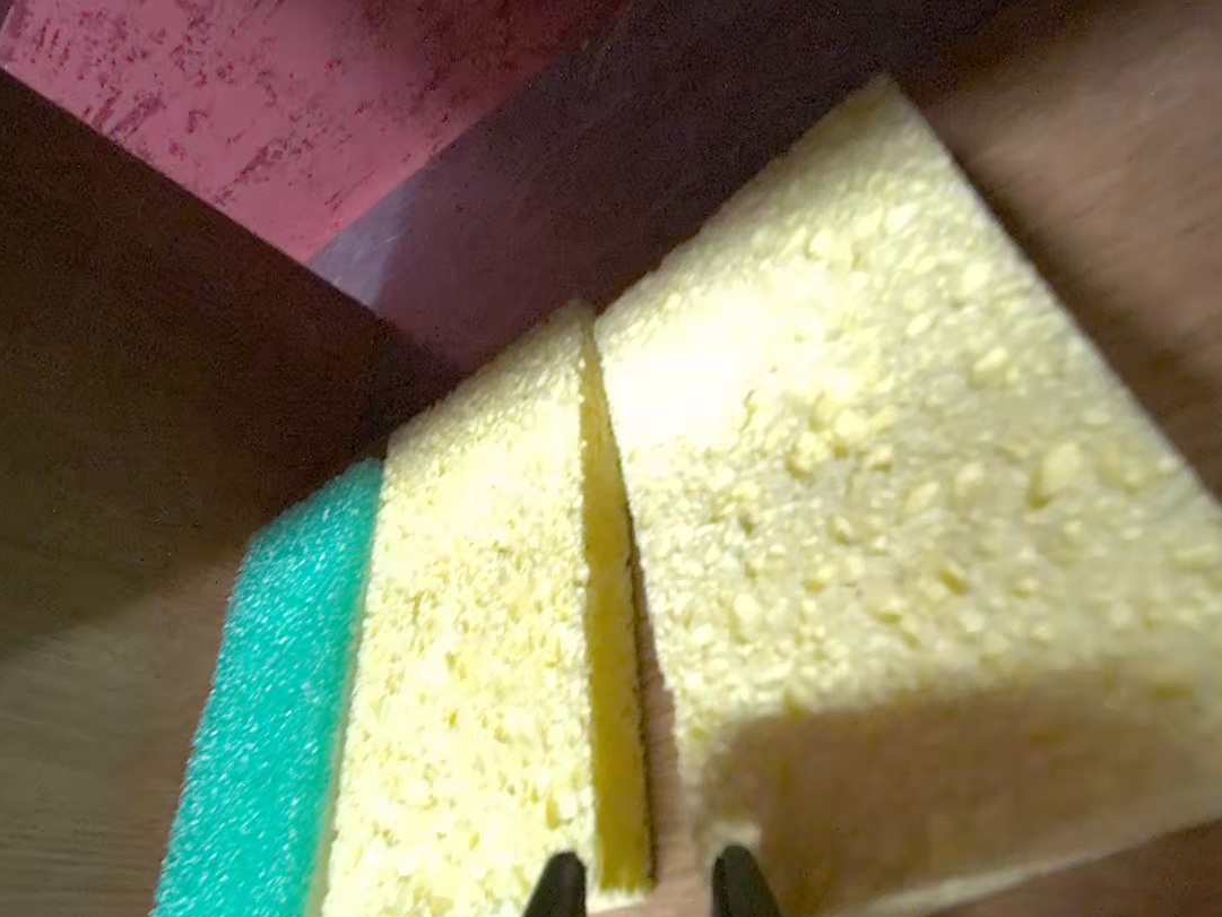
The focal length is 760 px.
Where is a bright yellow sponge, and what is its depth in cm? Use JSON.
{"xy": [993, 660], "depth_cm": 9.1}
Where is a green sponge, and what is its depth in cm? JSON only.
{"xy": [247, 849], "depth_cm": 17.8}
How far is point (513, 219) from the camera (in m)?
0.314
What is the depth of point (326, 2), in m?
0.382
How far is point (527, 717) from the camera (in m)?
0.141
